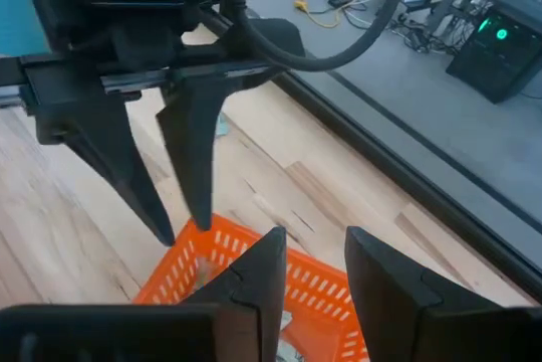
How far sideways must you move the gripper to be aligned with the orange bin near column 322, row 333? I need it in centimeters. 1.8cm right
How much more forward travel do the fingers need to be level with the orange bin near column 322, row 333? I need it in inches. 3.9in
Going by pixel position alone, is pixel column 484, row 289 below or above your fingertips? below
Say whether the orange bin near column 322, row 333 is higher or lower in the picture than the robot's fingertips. lower
